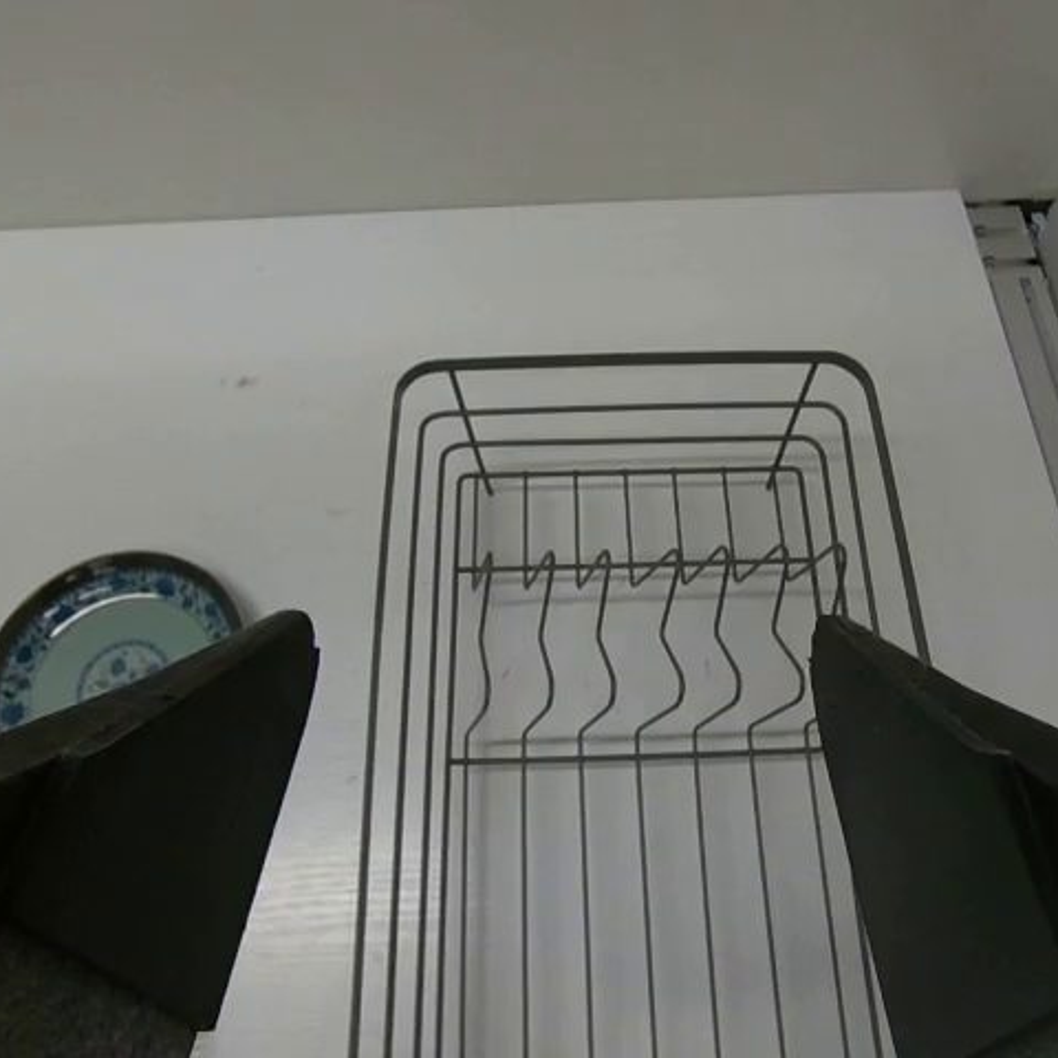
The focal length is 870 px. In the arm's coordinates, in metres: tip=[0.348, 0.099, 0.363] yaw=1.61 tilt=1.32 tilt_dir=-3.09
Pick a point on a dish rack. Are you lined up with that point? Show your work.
Dish rack: pixel (605, 860)
Going straight down, the gripper lands at: (601, 838)
Error right in the image ~ 0.002 m
Error up in the image ~ -0.011 m
Image right, in the arm's axes = (cos(yaw), sin(yaw)) = (cos(1.61), sin(1.61)) = (-0.039, 0.999)
Image up, in the arm's axes = (-sin(yaw), cos(yaw)) = (-0.999, -0.039)
Move = error right * image right + error up * image up = 0.002 * (-0.039, 0.999) + (-0.011) * (-0.999, -0.039) = (0.011, 0.002) m
Goal = tip + move = (0.348, 0.099) + (0.011, 0.002) = (0.359, 0.101) m
Distance to move = sqrt(0.011**2 + 0.002**2) = 0.011 m
Lined up (within 0.02 m)? 0.011 < 0.02, so yes
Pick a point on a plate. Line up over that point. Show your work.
Plate: pixel (124, 616)
Going straight down, the gripper lands at: (601, 838)
Error right in the image ~ -0.282 m
Error up in the image ~ 0.120 m
Image right, in the arm's axes = (cos(yaw), sin(yaw)) = (cos(1.61), sin(1.61)) = (-0.039, 0.999)
Image up, in the arm's axes = (-sin(yaw), cos(yaw)) = (-0.999, -0.039)
Move = error right * image right + error up * image up = -0.282 * (-0.039, 0.999) + 0.120 * (-0.999, -0.039) = (-0.109, -0.286) m
Goal = tip + move = (0.348, 0.099) + (-0.109, -0.286) = (0.239, -0.187) m
Distance to move = sqrt((-0.109)**2 + (-0.286)**2) = 0.306 m
Lined up before the move (within 0.02 m)? 0.306 >= 0.02, so no
